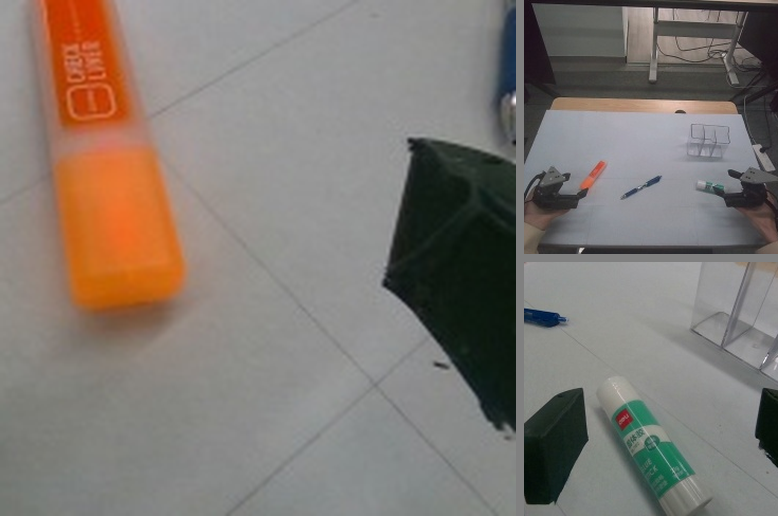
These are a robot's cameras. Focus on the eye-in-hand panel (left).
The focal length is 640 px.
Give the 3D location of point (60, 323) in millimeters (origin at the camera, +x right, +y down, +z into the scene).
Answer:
(-47, 16, 146)

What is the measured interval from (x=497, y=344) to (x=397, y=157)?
11.1cm

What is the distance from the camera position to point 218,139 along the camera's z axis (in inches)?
7.14

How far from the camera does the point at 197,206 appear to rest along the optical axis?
169 mm

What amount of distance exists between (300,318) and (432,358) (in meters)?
0.03

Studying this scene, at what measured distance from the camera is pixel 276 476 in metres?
0.14

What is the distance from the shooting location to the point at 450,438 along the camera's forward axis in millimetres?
156

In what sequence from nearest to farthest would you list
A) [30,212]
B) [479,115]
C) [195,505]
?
[195,505] → [30,212] → [479,115]

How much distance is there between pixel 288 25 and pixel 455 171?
0.13 meters

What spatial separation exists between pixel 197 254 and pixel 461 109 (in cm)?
9.7

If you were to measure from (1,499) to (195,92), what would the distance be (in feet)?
0.40

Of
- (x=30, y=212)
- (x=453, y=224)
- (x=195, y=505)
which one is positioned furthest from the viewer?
(x=30, y=212)

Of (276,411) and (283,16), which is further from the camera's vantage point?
(283,16)

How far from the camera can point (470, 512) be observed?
0.490 feet

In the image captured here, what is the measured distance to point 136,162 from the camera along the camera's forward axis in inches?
5.93

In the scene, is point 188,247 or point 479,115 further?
point 479,115

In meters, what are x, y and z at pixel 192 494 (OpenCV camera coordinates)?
(-0.014, 0.050, 0.136)

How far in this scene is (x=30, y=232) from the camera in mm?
154

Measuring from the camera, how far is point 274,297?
0.16 meters

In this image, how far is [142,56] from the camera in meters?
0.19

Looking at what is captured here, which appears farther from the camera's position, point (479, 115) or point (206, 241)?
point (479, 115)

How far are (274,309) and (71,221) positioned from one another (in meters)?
0.05

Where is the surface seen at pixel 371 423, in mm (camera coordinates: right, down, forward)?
(24, 37, 153)
